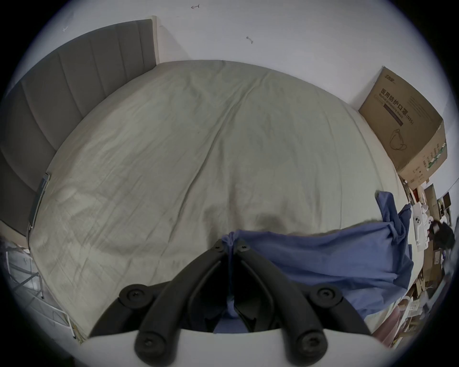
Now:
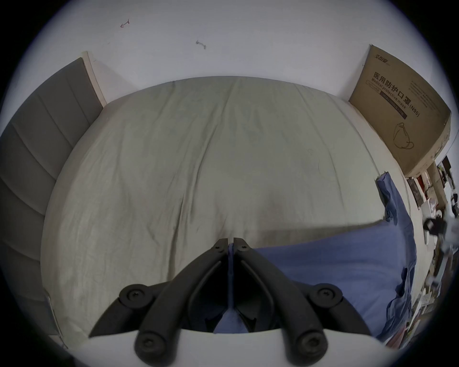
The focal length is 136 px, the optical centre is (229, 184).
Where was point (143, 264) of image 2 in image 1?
[204, 120]
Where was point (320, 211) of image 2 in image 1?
[317, 132]
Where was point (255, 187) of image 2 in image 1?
[279, 109]
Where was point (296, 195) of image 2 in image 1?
[302, 120]
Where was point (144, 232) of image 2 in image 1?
[209, 108]
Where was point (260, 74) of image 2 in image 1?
[289, 72]
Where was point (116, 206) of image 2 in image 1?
[187, 99]
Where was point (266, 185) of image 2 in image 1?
[285, 111]
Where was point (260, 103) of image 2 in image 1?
[286, 85]
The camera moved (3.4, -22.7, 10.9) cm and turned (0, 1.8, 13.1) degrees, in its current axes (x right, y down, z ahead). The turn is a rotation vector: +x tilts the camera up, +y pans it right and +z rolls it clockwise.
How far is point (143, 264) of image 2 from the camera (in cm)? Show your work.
Match in image 1: (204, 120)
Lens distortion: too large to triangulate
Depth by eye ≈ 14.3 cm
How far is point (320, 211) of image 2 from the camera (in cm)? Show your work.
Match in image 1: (317, 132)
Lens distortion: too large to triangulate
Depth by eye ≈ 18.9 cm
